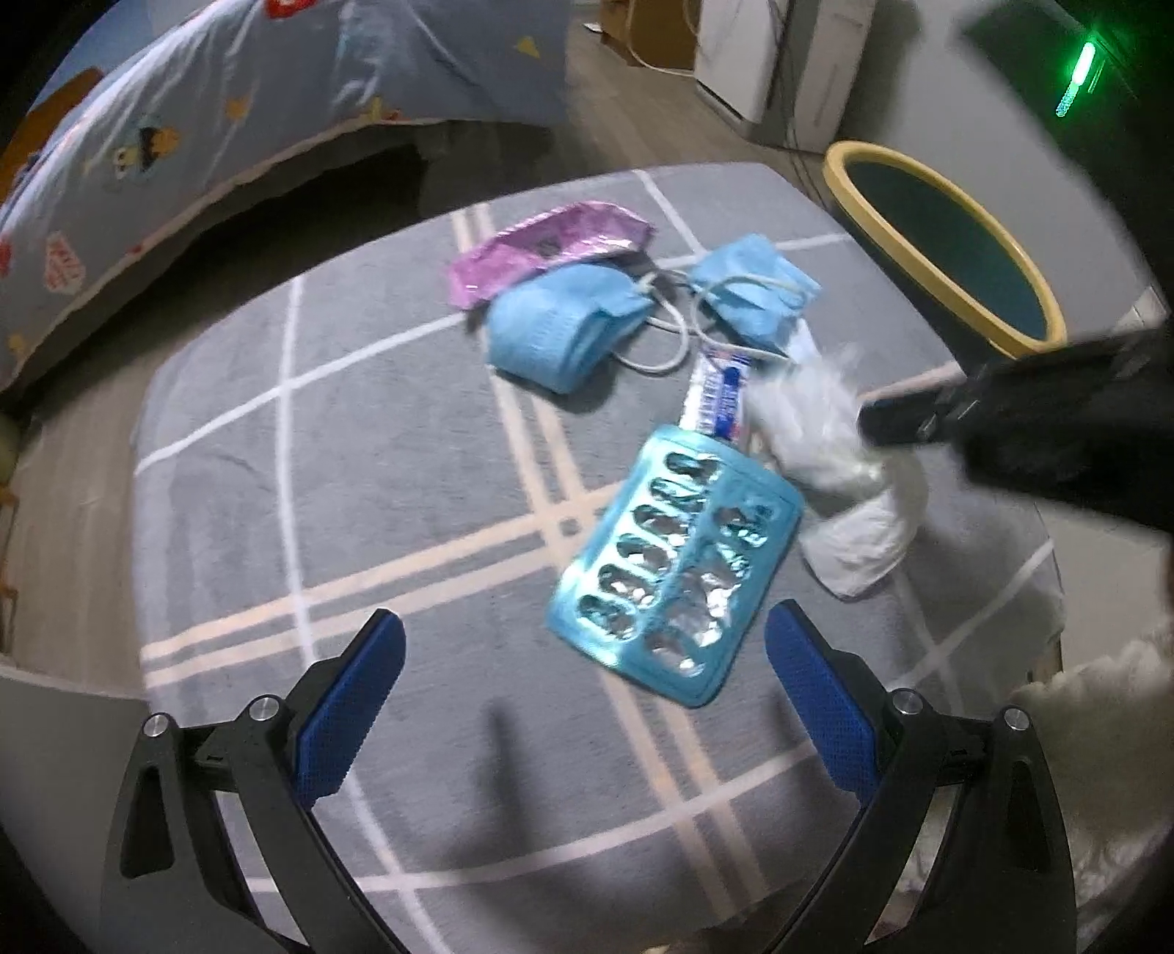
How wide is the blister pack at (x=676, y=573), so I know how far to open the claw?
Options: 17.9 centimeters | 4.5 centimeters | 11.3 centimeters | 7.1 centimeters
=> 7.1 centimeters
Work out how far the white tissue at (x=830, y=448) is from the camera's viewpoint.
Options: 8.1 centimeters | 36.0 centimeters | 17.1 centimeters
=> 17.1 centimeters
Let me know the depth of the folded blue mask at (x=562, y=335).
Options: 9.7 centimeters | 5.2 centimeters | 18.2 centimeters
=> 18.2 centimeters
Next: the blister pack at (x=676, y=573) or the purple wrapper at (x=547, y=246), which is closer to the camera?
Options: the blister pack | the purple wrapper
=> the blister pack
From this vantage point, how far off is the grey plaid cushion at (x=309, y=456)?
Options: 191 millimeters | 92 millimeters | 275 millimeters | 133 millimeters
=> 191 millimeters
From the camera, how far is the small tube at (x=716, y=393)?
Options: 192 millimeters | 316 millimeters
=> 192 millimeters
